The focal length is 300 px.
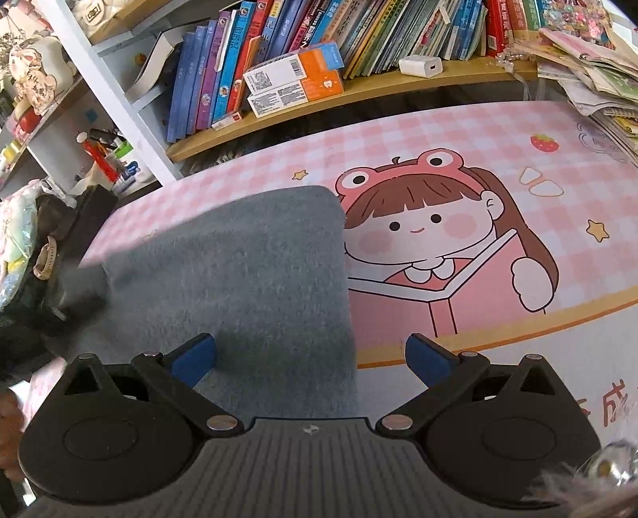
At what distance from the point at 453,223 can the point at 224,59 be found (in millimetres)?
428

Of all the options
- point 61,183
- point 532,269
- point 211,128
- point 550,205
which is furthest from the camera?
point 61,183

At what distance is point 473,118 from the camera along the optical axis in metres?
0.306

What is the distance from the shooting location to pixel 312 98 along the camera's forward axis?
0.390m

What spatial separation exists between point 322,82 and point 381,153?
0.158 m

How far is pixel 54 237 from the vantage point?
468 millimetres

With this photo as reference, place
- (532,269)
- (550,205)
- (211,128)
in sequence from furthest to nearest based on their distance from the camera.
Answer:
(211,128), (550,205), (532,269)

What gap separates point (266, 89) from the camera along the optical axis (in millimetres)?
381

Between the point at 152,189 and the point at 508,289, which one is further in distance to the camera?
the point at 152,189

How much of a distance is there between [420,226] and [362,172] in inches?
4.12

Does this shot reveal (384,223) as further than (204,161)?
No

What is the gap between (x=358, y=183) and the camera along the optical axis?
0.296 meters

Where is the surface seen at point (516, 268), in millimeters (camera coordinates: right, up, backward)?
(150, -1, -178)

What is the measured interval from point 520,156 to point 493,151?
3.2cm

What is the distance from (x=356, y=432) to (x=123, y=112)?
534mm

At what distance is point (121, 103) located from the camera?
361mm

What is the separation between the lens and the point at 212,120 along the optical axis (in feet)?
1.563

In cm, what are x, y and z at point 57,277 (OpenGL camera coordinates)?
(-48.6, -2.2, -42.2)

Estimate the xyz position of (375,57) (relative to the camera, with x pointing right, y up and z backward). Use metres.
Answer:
(0.101, 0.322, -0.370)

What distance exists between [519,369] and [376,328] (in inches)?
5.00

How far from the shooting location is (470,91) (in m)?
0.436

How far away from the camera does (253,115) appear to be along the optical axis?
0.438m

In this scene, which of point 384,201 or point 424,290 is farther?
point 384,201
